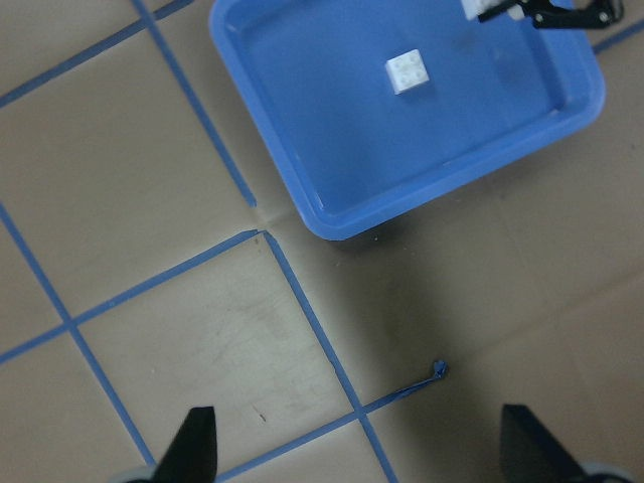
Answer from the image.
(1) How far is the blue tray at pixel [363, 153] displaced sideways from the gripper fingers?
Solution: 0.026 metres right
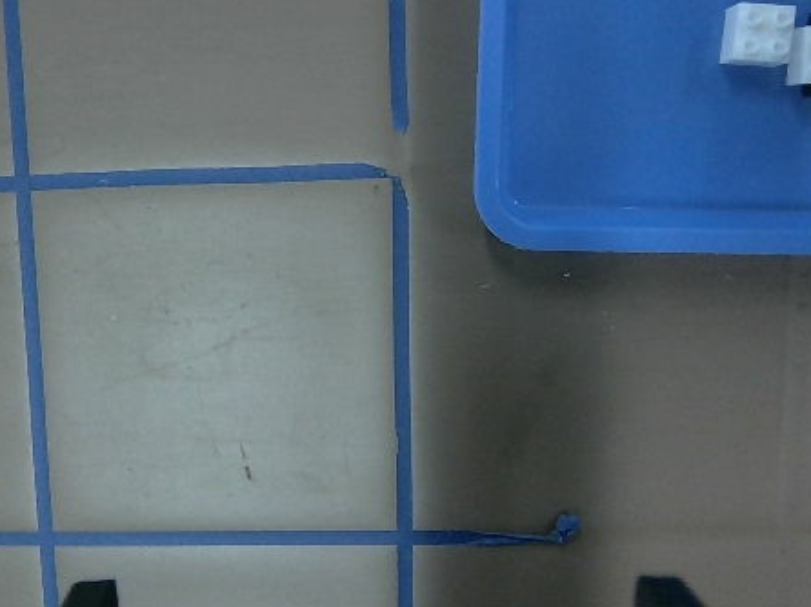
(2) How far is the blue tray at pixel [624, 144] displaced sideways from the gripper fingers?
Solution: 0.172 metres right
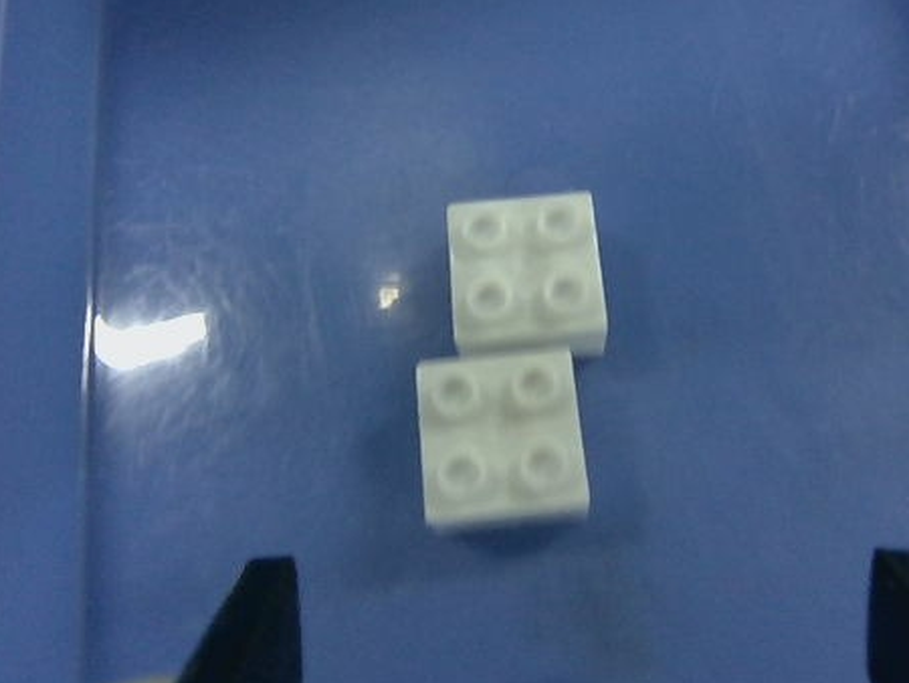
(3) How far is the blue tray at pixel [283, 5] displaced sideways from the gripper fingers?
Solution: 0.073 metres left
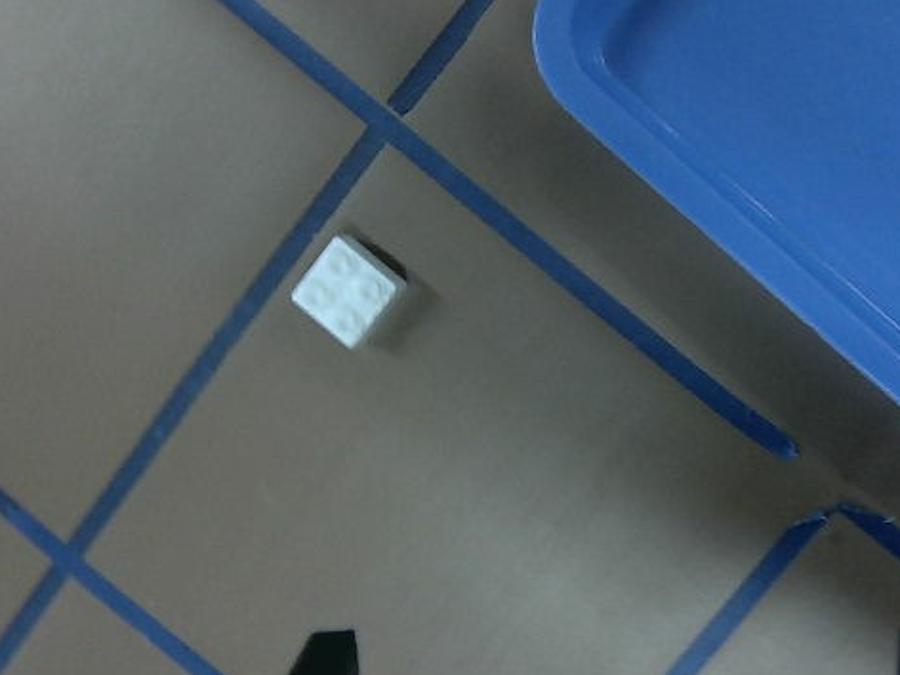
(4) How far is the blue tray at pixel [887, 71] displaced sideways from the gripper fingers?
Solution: 0.114 metres right
